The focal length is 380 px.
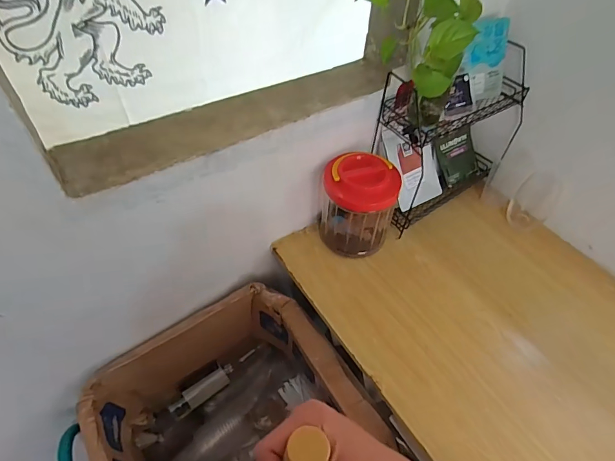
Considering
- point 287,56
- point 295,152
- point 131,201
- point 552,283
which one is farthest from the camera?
point 287,56

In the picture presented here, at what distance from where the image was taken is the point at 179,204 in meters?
0.577

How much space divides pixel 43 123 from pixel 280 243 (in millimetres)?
471

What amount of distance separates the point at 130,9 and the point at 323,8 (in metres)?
0.373

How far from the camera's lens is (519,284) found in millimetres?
743

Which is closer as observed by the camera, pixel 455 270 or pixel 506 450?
pixel 506 450

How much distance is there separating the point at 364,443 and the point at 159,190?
0.418 meters

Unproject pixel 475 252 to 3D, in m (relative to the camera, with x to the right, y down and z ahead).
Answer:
(0.358, 0.047, 0.801)

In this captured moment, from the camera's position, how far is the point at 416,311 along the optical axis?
71.4cm

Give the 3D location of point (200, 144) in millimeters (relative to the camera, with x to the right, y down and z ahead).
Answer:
(-155, -125, 568)

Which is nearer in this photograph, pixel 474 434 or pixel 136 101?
pixel 474 434

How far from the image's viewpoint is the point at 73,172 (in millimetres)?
525

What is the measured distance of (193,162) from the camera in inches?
21.58

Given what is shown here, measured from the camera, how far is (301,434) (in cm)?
26.1

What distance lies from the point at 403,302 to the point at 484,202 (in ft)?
1.155

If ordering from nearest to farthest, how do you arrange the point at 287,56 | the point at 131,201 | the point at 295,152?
the point at 131,201 → the point at 295,152 → the point at 287,56

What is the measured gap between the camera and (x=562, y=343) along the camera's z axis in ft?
2.187

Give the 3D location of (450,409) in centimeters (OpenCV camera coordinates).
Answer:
(23.0, 28.6, 59.8)

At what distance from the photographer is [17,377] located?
1.083 m

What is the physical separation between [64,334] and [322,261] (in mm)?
455

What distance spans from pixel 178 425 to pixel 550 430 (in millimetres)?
777

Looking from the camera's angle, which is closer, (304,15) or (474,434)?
(474,434)

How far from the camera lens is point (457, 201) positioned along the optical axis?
2.923ft
